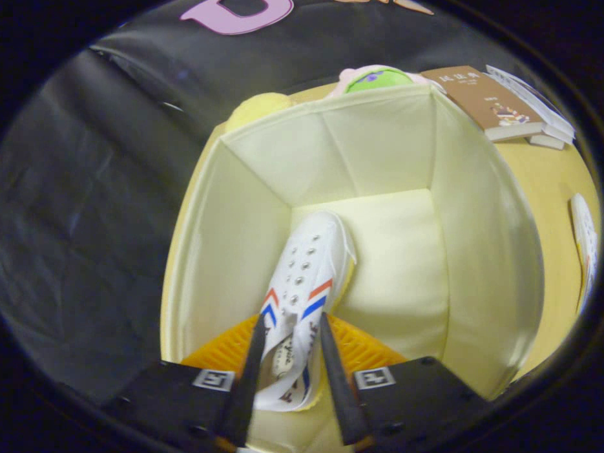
Identify whichever of the shoe near (x=308, y=261) and the square black-and-white tag near (x=214, y=379) lies farther from the camera. Tell me briefly.
the shoe

Identify whichever of the point at (x=407, y=307) and the point at (x=270, y=200) lies farther from the camera. Tell me briefly.
the point at (x=270, y=200)

Identify whichever of the point at (x=134, y=323) and the point at (x=163, y=178) lies farther from the camera. Tell me briefly.
the point at (x=163, y=178)

Identify whichever of the point at (x=424, y=271) and the point at (x=146, y=232) lies farther from the camera. Tell me briefly.
the point at (x=146, y=232)

Estimate the real-world distance between the shoe near (x=308, y=261) and the square black-and-white tag near (x=214, y=379). Tell me briefly.
Looks like 11.7 cm.

How far are the point at (x=424, y=271) and the point at (x=270, y=200) from each other? Tell me briefly.
20.0 cm or so.

Depth of the point at (x=336, y=150) from the viewer? Answer in a sentence.
I'd estimate 18.3 cm.

Judging from the image, how far is the point at (x=134, y=323) from the point at (x=163, y=178)? Tell me briefly.
About 57.5 cm, straight-line.

